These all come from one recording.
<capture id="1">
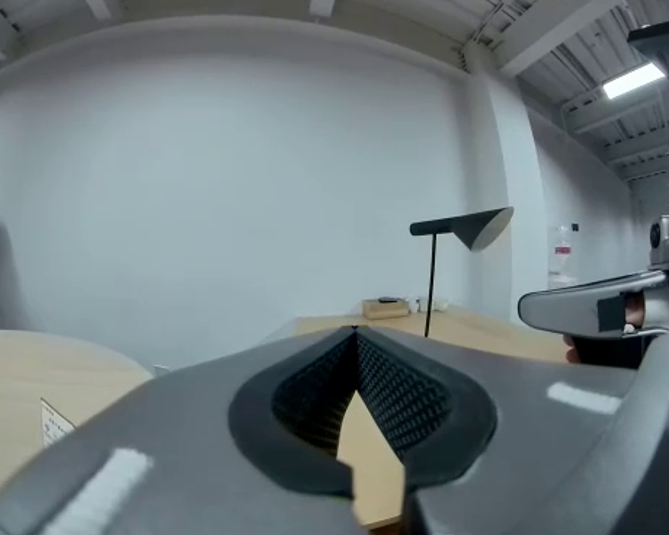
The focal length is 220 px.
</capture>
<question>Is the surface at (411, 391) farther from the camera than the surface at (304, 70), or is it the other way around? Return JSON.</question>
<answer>{"value": "surface at (304, 70)"}</answer>
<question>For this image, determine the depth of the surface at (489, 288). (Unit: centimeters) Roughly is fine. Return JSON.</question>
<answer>{"value_cm": 135}</answer>
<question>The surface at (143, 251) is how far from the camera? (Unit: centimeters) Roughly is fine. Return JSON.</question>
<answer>{"value_cm": 96}</answer>
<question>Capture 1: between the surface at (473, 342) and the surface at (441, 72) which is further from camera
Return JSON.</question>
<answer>{"value": "surface at (441, 72)"}</answer>
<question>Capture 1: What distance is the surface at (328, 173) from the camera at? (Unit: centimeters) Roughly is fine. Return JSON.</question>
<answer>{"value_cm": 112}</answer>
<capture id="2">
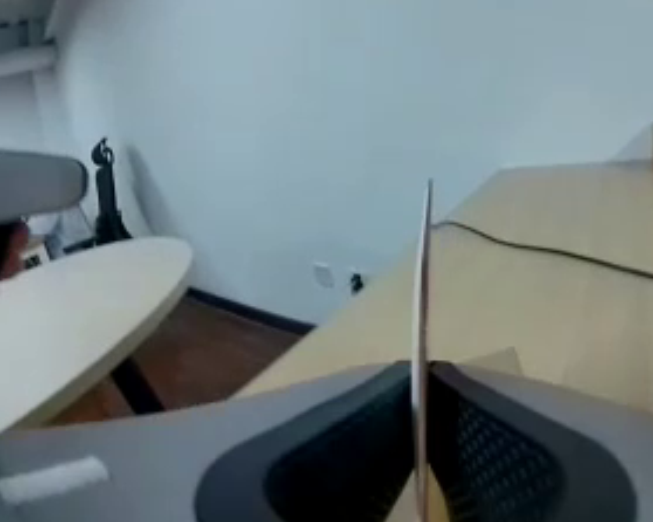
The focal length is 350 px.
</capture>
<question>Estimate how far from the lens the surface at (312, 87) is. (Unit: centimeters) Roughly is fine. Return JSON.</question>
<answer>{"value_cm": 105}</answer>
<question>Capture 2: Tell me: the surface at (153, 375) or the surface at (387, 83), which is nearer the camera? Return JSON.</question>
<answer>{"value": "surface at (387, 83)"}</answer>
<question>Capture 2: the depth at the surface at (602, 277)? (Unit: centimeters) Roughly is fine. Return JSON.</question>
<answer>{"value_cm": 31}</answer>
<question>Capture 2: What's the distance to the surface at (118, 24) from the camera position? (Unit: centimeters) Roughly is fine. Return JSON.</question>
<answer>{"value_cm": 181}</answer>
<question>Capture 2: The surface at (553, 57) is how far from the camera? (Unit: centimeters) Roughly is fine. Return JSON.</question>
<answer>{"value_cm": 56}</answer>
